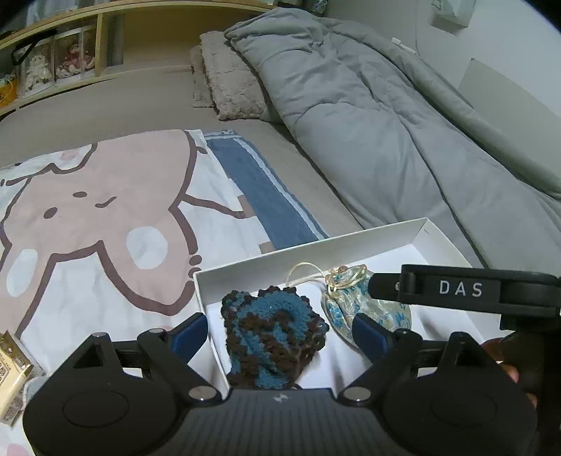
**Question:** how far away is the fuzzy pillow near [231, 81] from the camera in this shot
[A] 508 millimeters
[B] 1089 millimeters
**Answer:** [A]

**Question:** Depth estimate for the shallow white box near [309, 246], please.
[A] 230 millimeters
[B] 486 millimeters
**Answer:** [A]

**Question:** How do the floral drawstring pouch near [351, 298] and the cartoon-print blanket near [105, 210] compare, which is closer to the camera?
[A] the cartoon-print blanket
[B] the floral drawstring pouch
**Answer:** [B]

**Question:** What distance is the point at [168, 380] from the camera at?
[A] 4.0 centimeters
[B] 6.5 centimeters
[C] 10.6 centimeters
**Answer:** [B]

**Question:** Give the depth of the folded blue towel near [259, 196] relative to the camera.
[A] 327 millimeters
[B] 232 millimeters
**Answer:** [A]

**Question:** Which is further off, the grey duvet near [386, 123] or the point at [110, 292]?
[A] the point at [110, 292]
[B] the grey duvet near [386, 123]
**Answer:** [B]

